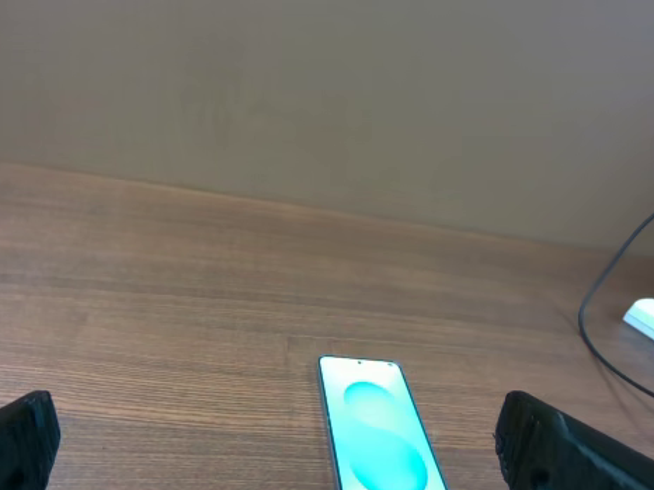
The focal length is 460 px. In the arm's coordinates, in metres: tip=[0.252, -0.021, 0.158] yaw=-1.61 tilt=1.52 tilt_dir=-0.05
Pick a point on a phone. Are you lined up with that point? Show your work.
Phone: pixel (383, 449)
Where the gripper would land if lowered vertically: below the image
Error right in the image ≈ 0.100 m
Error up in the image ≈ 0.128 m
Image right, in the arm's axes = (cos(yaw), sin(yaw)) = (cos(-1.61), sin(-1.61)) = (-0.039, -0.999)
Image up, in the arm's axes = (-sin(yaw), cos(yaw)) = (0.999, -0.039)
Move = error right × image right + error up × image up = 0.100 × (-0.039, -0.999) + 0.128 × (0.999, -0.039) = (0.124, -0.105) m
New position = tip + move = (0.252, -0.021) + (0.124, -0.105) = (0.376, -0.126) m
Distance to move = √(0.124² + (-0.105)²) = 0.162 m
Lined up (within 0.02 m)? 0.162 ≥ 0.02, so no
